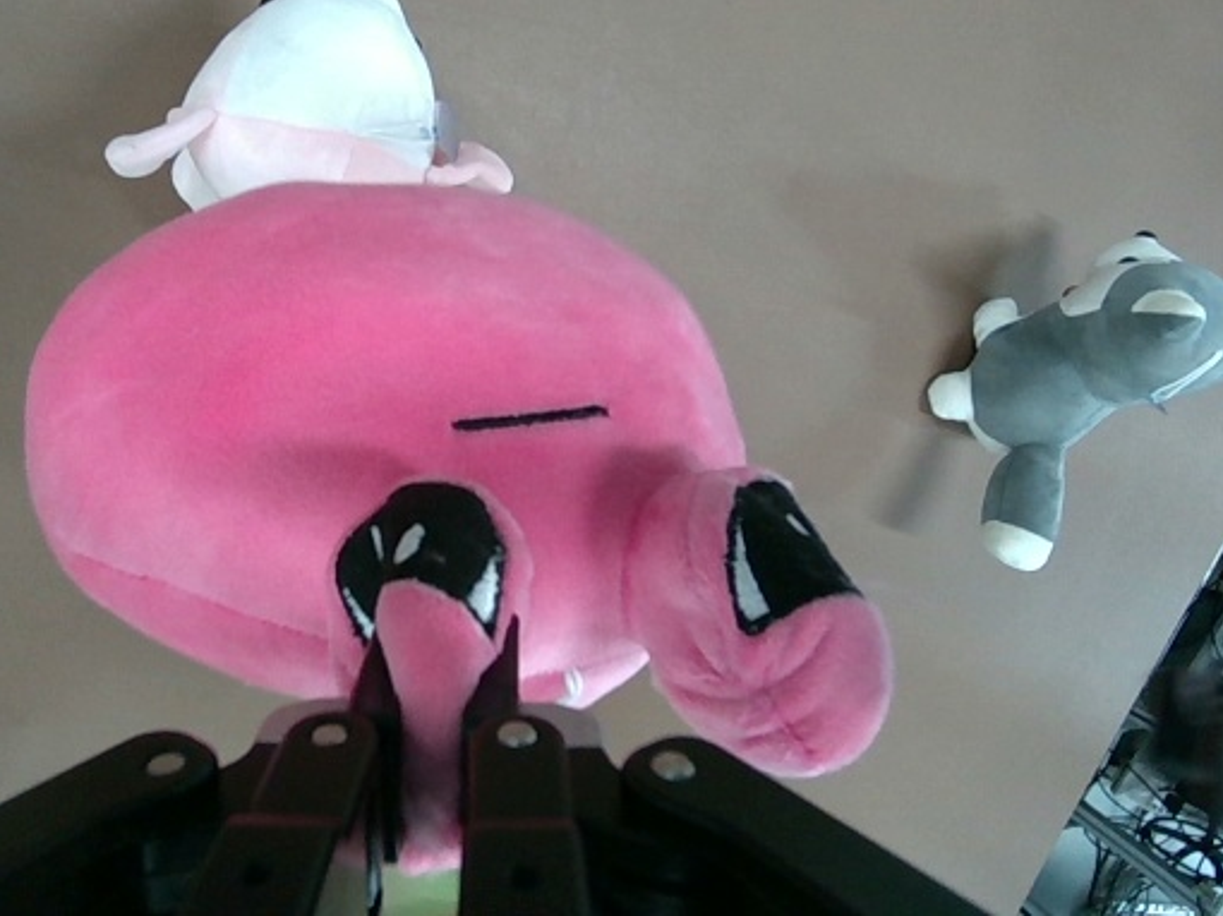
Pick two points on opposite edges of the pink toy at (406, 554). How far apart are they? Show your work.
True size ~ 13.0 cm
Edges: (218, 670), (718, 363)
Size in pixels = sqrt((718 - 218)**2 + (670 - 363)**2) = 587 px
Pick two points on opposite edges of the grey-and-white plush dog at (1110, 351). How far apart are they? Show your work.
True size ~ 19.6 cm
Edges: (992, 452), (1207, 269)
Size in pixels = sqrt((1207 - 992)**2 + (452 - 269)**2) = 282 px
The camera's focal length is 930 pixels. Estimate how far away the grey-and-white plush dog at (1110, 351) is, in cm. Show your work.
Depth = focal length * true size / size in pixels = 930 * 19.6 / 282 = 64.6 cm
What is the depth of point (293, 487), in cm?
18.1
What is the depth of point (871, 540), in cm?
78.0
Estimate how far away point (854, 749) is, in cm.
16.1
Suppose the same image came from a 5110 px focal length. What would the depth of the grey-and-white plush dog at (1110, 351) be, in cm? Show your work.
Depth = focal length * true size / size in pixels = 5110 * 19.6 / 282 = 355.2 cm
